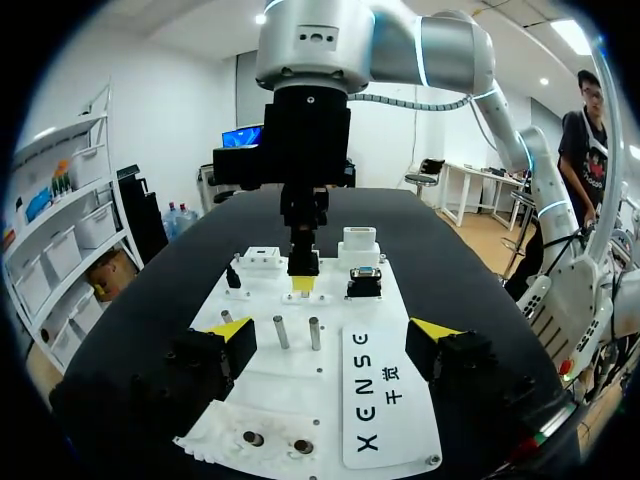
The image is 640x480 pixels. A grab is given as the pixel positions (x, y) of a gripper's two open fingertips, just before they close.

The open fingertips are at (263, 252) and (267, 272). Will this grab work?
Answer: Yes

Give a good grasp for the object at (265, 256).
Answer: [[236, 263], [290, 260]]

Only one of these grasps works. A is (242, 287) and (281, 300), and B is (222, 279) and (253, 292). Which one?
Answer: B

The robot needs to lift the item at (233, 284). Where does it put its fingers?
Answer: [[218, 285], [253, 286]]

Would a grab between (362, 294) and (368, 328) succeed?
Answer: No

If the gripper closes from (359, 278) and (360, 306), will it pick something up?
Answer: Yes

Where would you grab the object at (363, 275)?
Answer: [[333, 294], [391, 288]]

